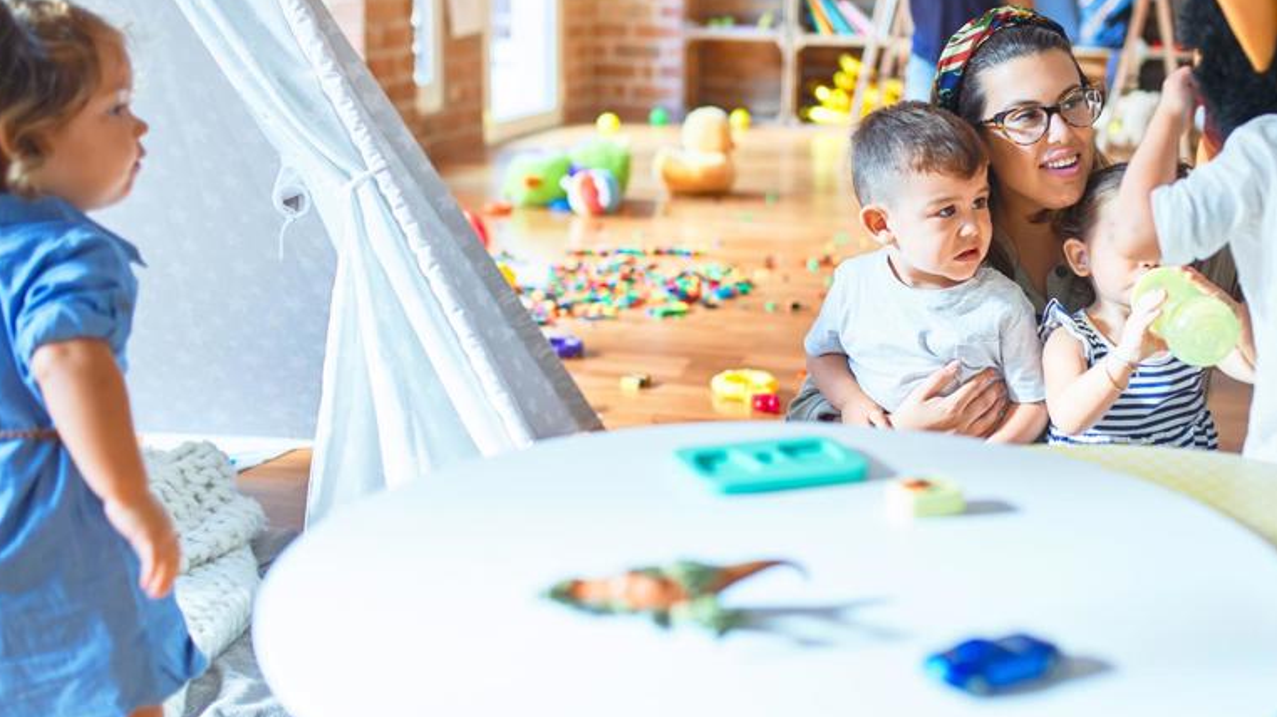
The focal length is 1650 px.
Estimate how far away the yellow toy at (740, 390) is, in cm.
310.7
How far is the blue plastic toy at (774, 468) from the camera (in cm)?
114.6
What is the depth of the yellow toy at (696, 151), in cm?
541.4
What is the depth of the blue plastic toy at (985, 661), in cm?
84.3
